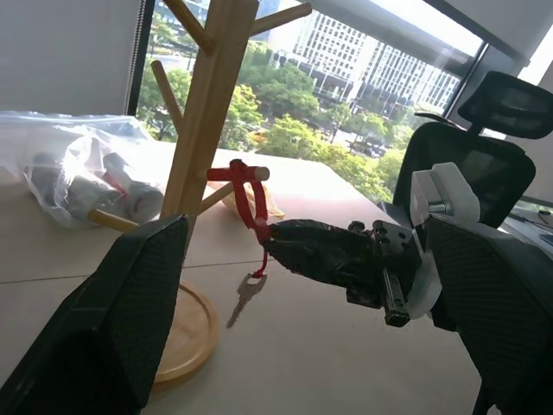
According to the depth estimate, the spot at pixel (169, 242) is 88 mm from the camera.
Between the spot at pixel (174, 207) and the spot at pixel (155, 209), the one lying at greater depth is the spot at pixel (155, 209).
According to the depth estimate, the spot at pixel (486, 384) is 73 mm from the camera.
